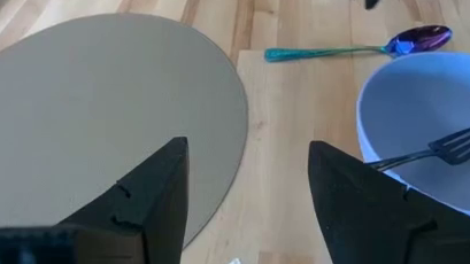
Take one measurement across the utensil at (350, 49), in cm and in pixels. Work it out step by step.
Physical span ≈ 19.9 cm
Edges: (267, 61), (450, 35)
Apparent span = √((450 - 267)² + (61 - 35)²) = 185 px
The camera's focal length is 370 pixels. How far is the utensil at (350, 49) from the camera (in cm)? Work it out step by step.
Distance = focal length × physical span / apparent span = 370 × 19.9 / 185 = 39.8 cm
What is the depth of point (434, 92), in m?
0.337
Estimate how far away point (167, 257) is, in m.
0.079
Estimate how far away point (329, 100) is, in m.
0.394
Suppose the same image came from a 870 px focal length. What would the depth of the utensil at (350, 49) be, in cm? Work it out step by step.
Distance = focal length × physical span / apparent span = 870 × 19.9 / 185 = 93.6 cm
